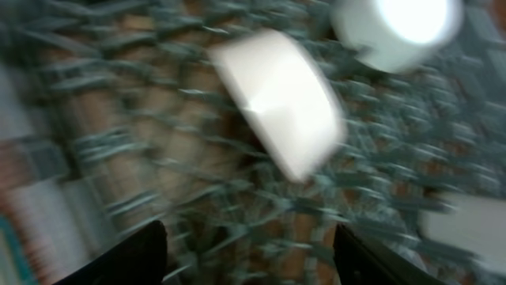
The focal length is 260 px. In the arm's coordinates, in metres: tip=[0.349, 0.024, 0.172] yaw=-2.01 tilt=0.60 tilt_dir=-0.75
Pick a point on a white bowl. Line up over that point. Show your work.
White bowl: at (277, 83)
Spot straight below the gripper: (216, 198)
Error right in the picture ≈ 0.032 m
Error up in the picture ≈ 0.087 m
Picture right, in the arm's axes = (cos(yaw), sin(yaw)) = (cos(-2.01), sin(-2.01)) = (-0.425, -0.905)
Picture up, in the arm's axes = (-sin(yaw), cos(yaw)) = (0.905, -0.425)
Move = error right × picture right + error up × picture up = 0.032 × (-0.425, -0.905) + 0.087 × (0.905, -0.425) = (0.065, -0.066) m
Goal = tip + move = (0.349, 0.024) + (0.065, -0.066) = (0.414, -0.042) m
Distance to move = √(0.065² + (-0.066)²) = 0.093 m
Already lined up (within 0.02 m)? 0.093 ≥ 0.02, so no
